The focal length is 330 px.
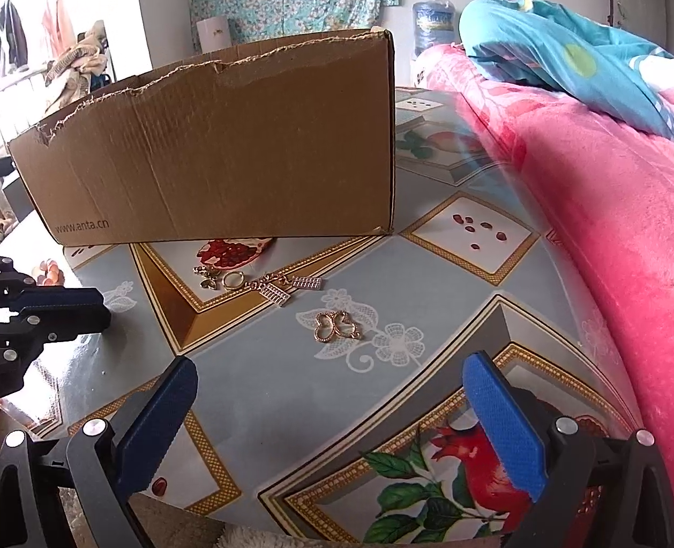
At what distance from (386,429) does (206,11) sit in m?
2.492

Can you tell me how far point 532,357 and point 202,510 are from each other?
14.5cm

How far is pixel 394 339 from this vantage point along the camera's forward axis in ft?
0.460

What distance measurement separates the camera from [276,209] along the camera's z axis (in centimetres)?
18.6

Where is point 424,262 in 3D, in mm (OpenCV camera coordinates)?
(47, -6, 174)

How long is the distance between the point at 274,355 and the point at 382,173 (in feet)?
0.343

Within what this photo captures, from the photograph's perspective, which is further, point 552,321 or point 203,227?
point 203,227

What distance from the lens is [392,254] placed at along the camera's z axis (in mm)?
181

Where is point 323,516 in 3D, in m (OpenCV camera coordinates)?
(-0.004, 0.080, 0.088)

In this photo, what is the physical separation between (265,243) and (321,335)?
0.080 m

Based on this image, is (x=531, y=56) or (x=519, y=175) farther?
(x=531, y=56)

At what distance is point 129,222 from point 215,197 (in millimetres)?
79

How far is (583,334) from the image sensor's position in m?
0.127

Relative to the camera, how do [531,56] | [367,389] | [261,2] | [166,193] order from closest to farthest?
1. [367,389]
2. [166,193]
3. [531,56]
4. [261,2]

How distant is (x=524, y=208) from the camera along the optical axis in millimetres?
208

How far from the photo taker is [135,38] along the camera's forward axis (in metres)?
1.223

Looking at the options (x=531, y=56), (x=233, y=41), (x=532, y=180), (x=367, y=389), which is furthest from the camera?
(x=233, y=41)

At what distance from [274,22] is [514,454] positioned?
7.678 feet

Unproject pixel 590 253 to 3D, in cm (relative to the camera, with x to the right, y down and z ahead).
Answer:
(17.5, -1.3, 17.7)

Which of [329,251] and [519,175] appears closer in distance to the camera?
[329,251]

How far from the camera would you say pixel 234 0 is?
152.4cm

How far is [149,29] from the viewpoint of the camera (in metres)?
1.240

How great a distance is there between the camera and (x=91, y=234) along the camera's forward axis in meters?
0.211
